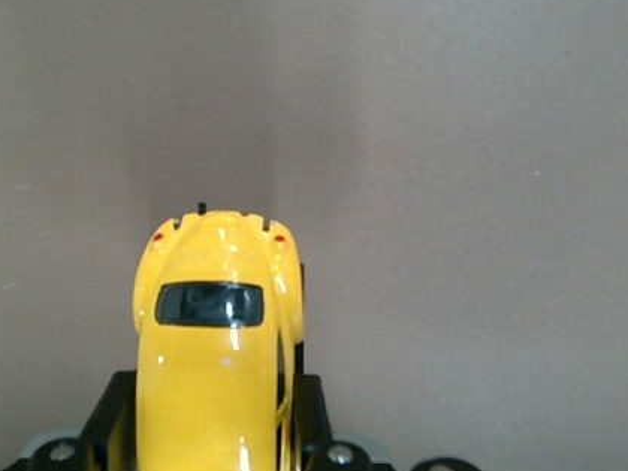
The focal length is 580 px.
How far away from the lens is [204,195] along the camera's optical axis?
8.76 inches

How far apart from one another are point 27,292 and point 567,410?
215mm

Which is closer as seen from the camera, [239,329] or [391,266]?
[239,329]

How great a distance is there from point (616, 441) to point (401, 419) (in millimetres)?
77

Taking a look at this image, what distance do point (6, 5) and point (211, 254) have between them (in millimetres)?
156

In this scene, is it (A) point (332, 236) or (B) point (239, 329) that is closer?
(B) point (239, 329)

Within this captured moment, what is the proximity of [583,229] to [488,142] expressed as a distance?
4.6 centimetres

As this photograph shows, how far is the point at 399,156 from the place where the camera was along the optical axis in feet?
0.71

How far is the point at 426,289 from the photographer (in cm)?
22.3

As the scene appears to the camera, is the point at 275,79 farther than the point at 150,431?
Yes

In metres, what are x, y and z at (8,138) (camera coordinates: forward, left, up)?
(0.224, 0.125, 0.040)

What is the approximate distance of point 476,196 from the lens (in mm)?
217

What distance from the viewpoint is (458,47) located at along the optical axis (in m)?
0.21

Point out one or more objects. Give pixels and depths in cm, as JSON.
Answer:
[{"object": "car", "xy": [217, 396], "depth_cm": 13.7}]

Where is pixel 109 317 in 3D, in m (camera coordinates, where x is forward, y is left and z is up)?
(0.231, 0.083, -0.034)

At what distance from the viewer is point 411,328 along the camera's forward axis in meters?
0.23

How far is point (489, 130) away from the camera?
214 mm

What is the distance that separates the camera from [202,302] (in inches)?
5.48
